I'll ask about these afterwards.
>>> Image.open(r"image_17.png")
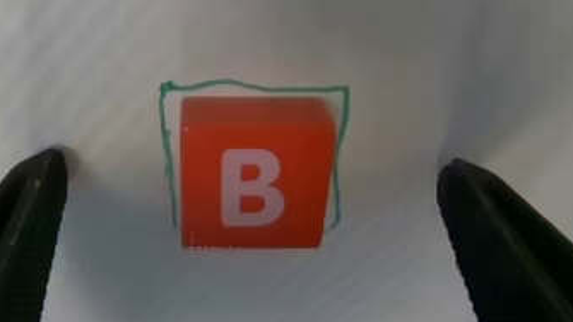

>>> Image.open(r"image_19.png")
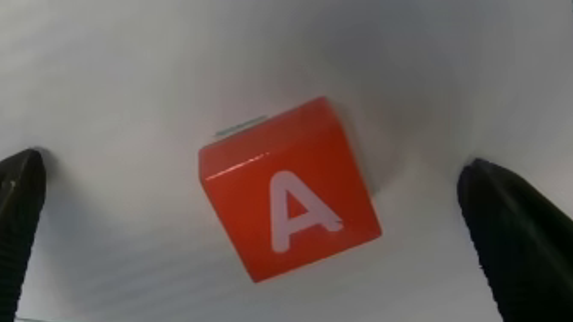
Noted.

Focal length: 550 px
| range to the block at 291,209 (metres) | 0.113 |
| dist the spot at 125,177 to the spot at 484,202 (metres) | 0.076 |
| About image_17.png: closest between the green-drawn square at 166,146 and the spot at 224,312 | green-drawn square at 166,146 |
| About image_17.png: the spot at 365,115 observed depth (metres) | 0.124 |
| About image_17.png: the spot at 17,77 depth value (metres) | 0.107 |
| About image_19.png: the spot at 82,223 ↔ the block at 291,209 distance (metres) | 0.050 |
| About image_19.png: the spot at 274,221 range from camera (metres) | 0.114 |
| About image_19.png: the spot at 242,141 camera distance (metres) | 0.115 |
